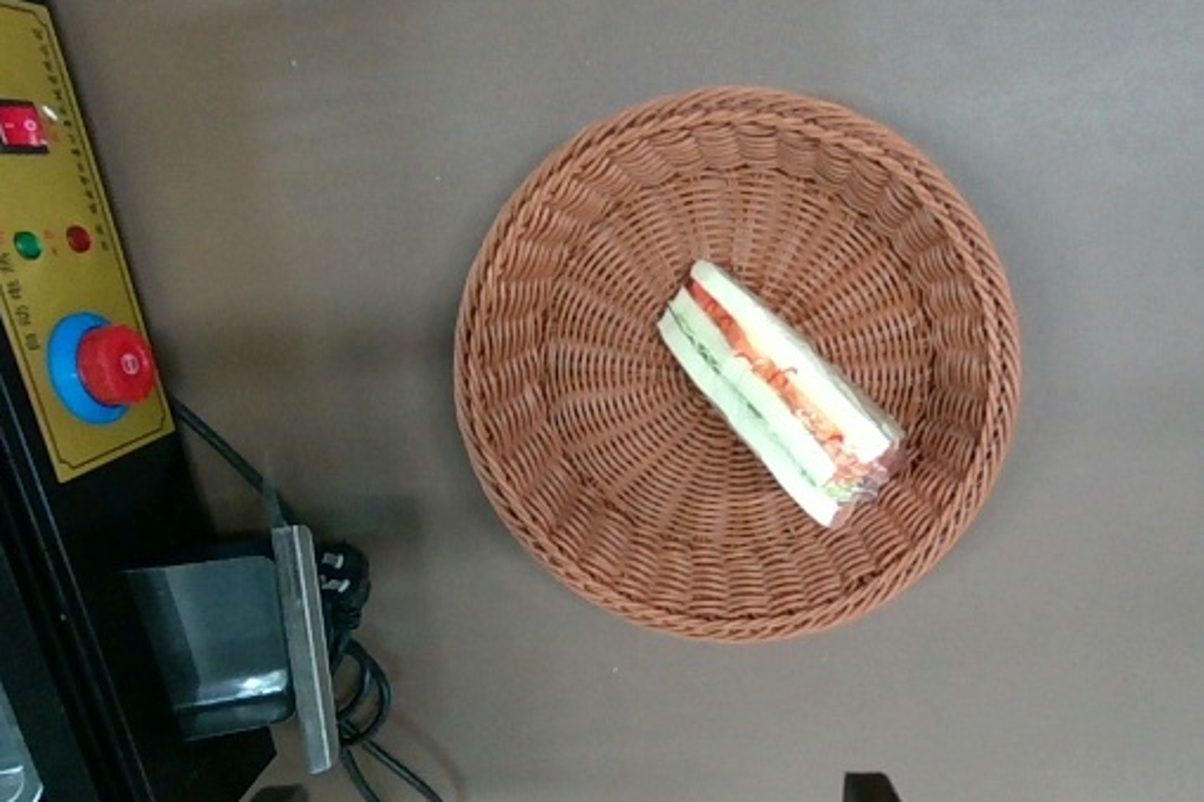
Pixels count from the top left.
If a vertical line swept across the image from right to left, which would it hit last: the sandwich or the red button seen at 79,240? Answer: the red button
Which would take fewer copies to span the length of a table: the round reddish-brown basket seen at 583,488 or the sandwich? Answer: the round reddish-brown basket
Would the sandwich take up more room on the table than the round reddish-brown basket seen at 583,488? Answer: no
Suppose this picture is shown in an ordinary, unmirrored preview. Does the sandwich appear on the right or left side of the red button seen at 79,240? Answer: right
